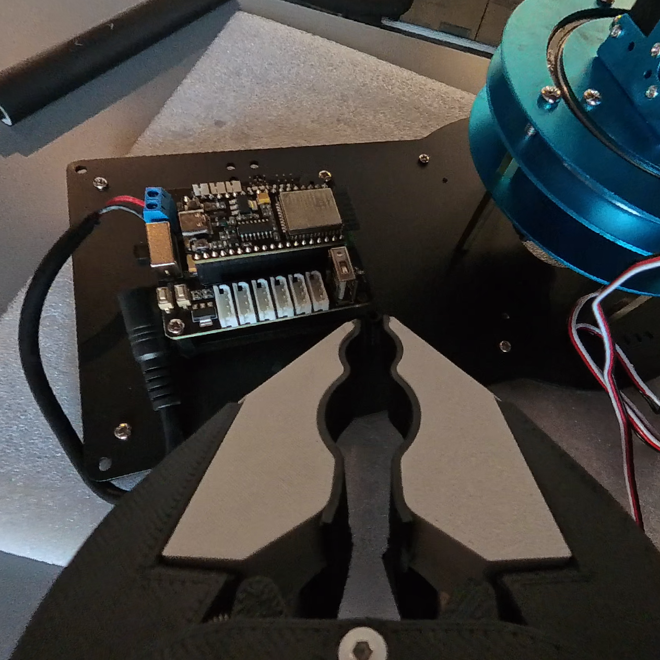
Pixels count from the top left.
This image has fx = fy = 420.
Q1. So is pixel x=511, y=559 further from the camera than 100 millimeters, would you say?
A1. no

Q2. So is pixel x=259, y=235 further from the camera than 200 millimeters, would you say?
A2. no

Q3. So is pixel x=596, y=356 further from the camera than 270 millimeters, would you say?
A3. no

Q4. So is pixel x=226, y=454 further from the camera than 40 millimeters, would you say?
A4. yes

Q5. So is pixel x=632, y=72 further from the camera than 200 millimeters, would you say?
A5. no

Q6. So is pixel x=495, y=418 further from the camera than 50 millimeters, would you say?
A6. yes

